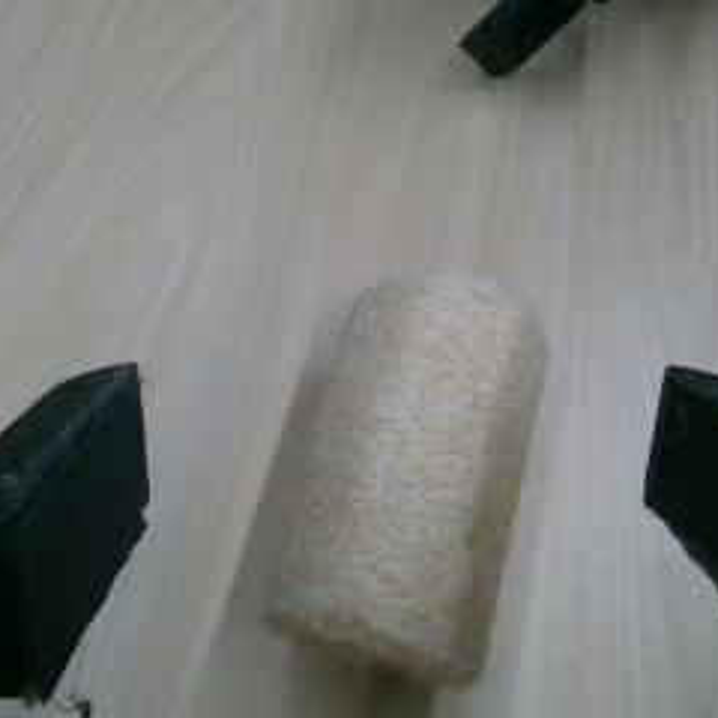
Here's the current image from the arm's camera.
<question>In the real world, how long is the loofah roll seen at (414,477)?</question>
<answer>Around 8.1 cm, longest side.</answer>
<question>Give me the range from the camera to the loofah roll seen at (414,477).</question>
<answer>12.3 cm.</answer>
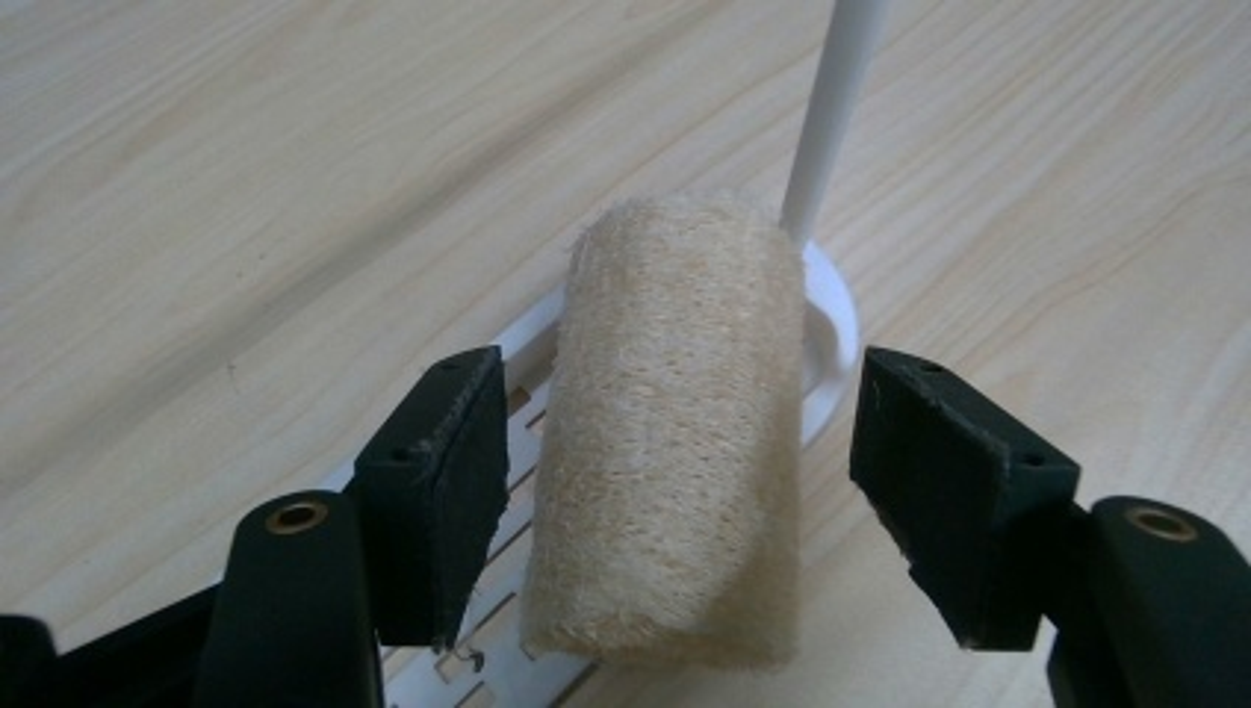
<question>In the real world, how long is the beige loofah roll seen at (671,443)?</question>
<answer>Around 7.5 cm, longest side.</answer>
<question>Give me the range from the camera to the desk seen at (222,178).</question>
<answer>19.0 cm.</answer>
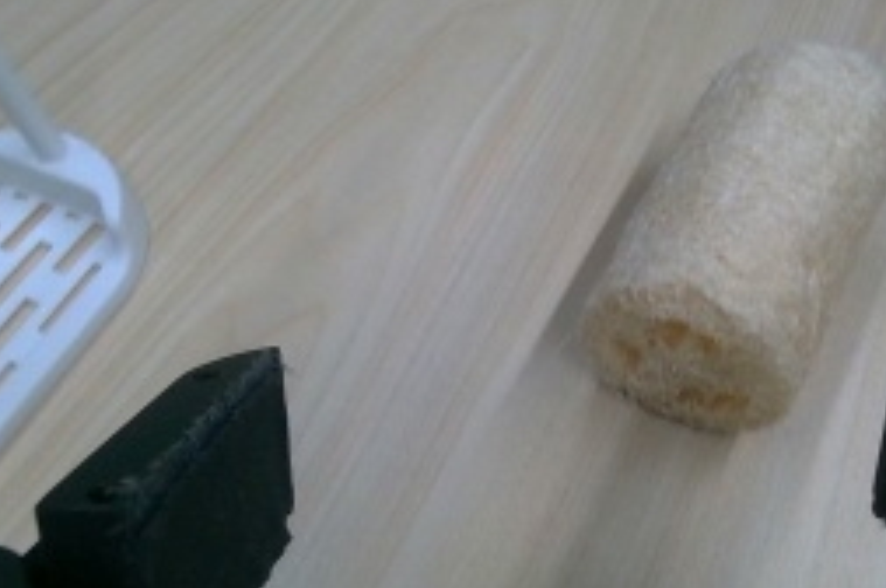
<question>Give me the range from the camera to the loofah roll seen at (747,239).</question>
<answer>14.5 cm.</answer>
